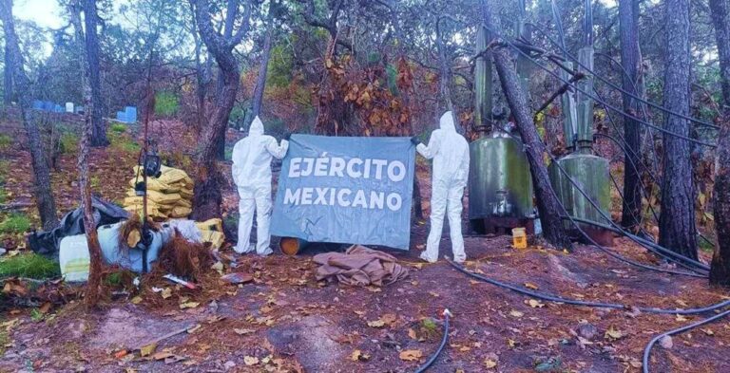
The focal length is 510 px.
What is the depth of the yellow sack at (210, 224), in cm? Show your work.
Endpoints: (195, 223), (222, 223)
Real span ≈ 34.7 cm
Span in the image = 222 − 195 = 27 px
Depth = focal length × real span / span in the image = 510 × 34.7 / 27 = 655.4 cm
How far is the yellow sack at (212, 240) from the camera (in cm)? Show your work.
Endpoints: (201, 238), (225, 238)
Real span ≈ 29.4 cm
Span in the image = 225 − 201 = 24 px
Depth = focal length × real span / span in the image = 510 × 29.4 / 24 = 624.8 cm
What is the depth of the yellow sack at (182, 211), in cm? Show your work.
Endpoints: (170, 211), (191, 211)
Real span ≈ 29.7 cm
Span in the image = 191 − 170 = 21 px
Depth = focal length × real span / span in the image = 510 × 29.7 / 21 = 721.3 cm
